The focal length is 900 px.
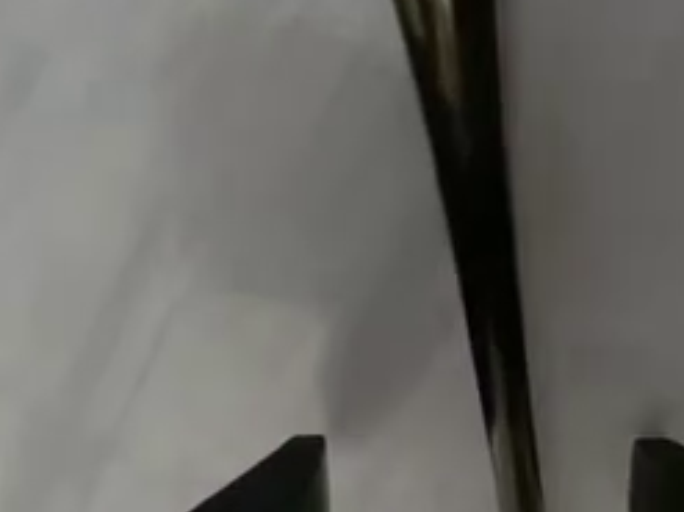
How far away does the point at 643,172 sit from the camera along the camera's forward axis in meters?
0.11

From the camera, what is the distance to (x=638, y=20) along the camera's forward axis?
0.346 feet

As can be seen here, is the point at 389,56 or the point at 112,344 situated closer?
the point at 389,56

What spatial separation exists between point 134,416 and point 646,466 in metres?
0.08

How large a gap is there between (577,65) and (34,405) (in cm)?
10.2

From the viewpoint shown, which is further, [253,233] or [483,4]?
[253,233]

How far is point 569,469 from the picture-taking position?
125 mm

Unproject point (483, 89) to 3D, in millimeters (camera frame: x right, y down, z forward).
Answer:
(17, -20, 110)

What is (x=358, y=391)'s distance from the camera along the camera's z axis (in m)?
0.13

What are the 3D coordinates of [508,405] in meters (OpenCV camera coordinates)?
(0.023, 0.021, 0.123)

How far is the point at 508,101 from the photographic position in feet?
0.36

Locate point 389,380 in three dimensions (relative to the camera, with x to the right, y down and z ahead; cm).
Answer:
(0.7, 1.8, 12.9)

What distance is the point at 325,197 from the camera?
0.401 ft

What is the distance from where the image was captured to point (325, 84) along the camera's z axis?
0.384 feet

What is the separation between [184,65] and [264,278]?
3.1 cm

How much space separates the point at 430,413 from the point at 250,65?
54 millimetres

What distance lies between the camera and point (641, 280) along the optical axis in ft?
0.38

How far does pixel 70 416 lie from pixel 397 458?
0.06 meters

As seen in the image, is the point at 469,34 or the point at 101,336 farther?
the point at 101,336

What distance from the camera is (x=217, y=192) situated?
0.13m
